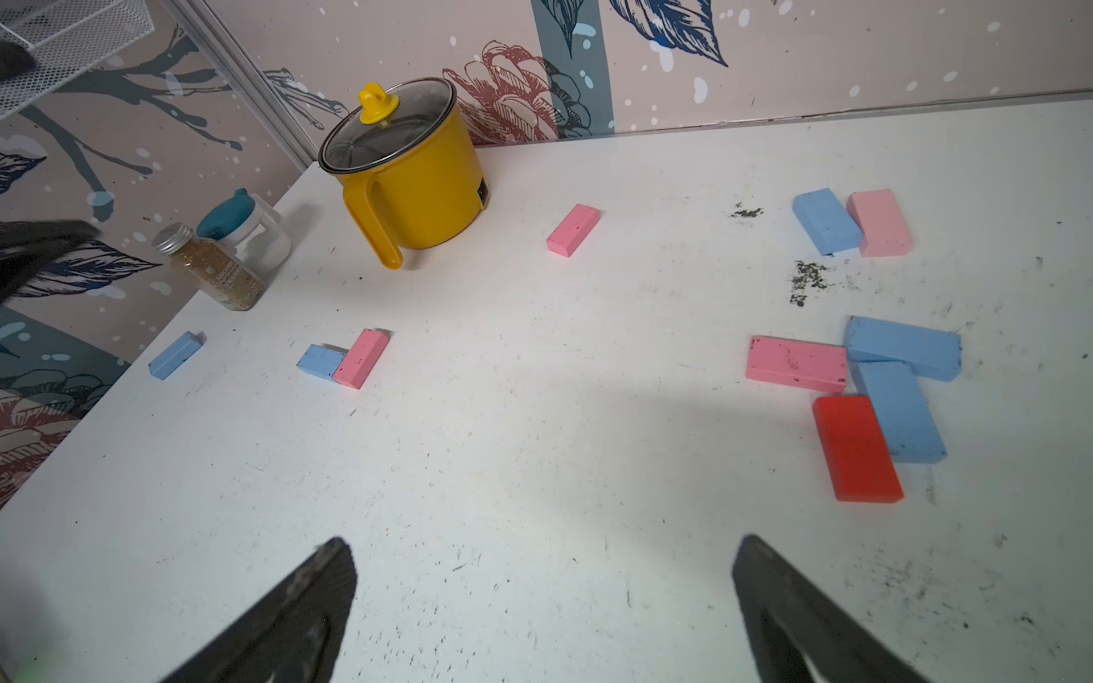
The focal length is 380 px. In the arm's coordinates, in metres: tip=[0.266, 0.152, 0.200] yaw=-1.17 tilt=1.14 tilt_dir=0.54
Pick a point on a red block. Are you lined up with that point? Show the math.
Red block: at (851, 437)
Going straight down, the gripper lands at: (630, 615)
Gap right in the picture ≈ 0.152 m
Gap up in the picture ≈ 0.085 m
Picture right, in the arm's axes = (cos(yaw), sin(yaw)) = (cos(-1.17), sin(-1.17)) = (0.390, -0.921)
Picture up, in the arm's axes = (-sin(yaw), cos(yaw)) = (0.921, 0.390)
Move = gap right * picture right + gap up * picture up = 0.152 * (0.390, -0.921) + 0.085 * (0.921, 0.390) = (0.138, -0.107) m
New position = tip + move = (0.266, 0.152) + (0.138, -0.107) = (0.404, 0.045) m
Length of the move = sqrt(0.138^2 + (-0.107)^2) = 0.175 m
Lined up (within 0.02 m)? 0.175 >= 0.02, so no
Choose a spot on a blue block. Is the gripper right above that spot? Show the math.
Blue block: at (886, 382)
Going straight down, the gripper lands at: (630, 615)
Gap right in the picture ≈ 0.185 m
Gap up in the picture ≈ 0.117 m
Picture right, in the arm's axes = (cos(yaw), sin(yaw)) = (cos(-1.17), sin(-1.17)) = (0.390, -0.921)
Picture up, in the arm's axes = (-sin(yaw), cos(yaw)) = (0.921, 0.390)
Move = gap right * picture right + gap up * picture up = 0.185 * (0.390, -0.921) + 0.117 * (0.921, 0.390) = (0.180, -0.125) m
New position = tip + move = (0.266, 0.152) + (0.180, -0.125) = (0.446, 0.027) m
Length of the move = sqrt(0.180^2 + (-0.125)^2) = 0.219 m
Lined up (within 0.02 m)? 0.219 >= 0.02, so no
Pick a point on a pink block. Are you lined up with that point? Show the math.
Pink block: at (783, 361)
Going straight down, the gripper lands at: (630, 615)
Gap right in the picture ≈ 0.130 m
Gap up in the picture ≈ 0.141 m
Picture right, in the arm's axes = (cos(yaw), sin(yaw)) = (cos(-1.17), sin(-1.17)) = (0.390, -0.921)
Picture up, in the arm's axes = (-sin(yaw), cos(yaw)) = (0.921, 0.390)
Move = gap right * picture right + gap up * picture up = 0.130 * (0.390, -0.921) + 0.141 * (0.921, 0.390) = (0.181, -0.065) m
New position = tip + move = (0.266, 0.152) + (0.181, -0.065) = (0.447, 0.087) m
Length of the move = sqrt(0.181^2 + (-0.065)^2) = 0.192 m
Lined up (within 0.02 m)? 0.192 >= 0.02, so no
